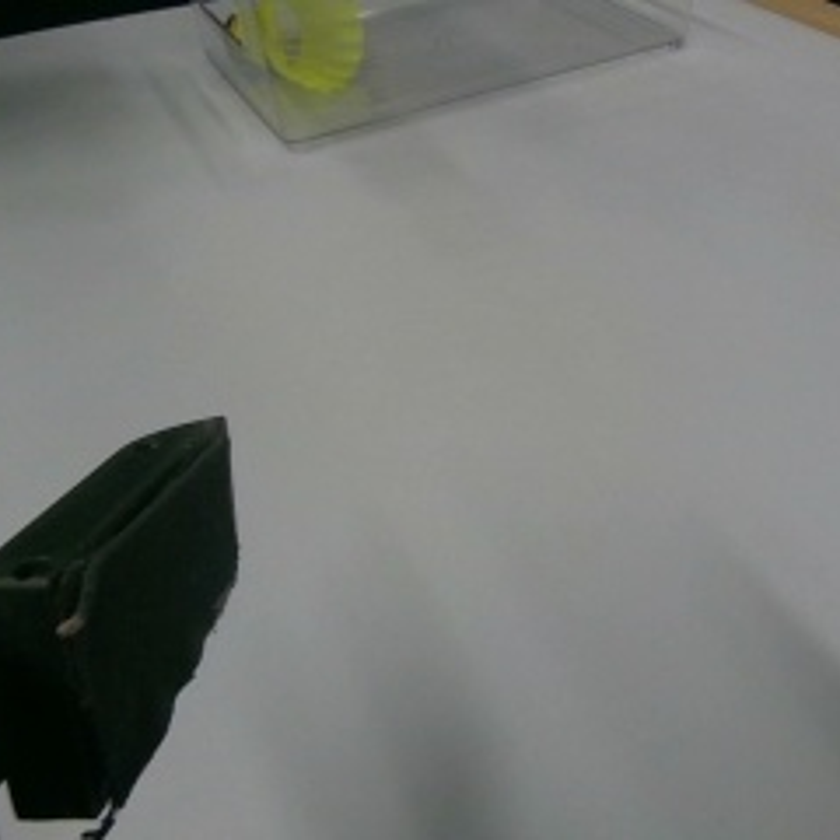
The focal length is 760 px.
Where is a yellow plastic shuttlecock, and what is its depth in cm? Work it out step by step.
Position in the image: (313, 40)
Edges: (243, 45), (362, 45)
Apparent size = 362 − 243 = 119 px
Actual size ≈ 6.4 cm
Distance from the camera = focal length × actual size / apparent size = 760 × 6.4 / 119 = 40.9 cm
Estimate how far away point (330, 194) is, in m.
0.340
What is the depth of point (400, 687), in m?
0.179
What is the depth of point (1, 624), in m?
0.061
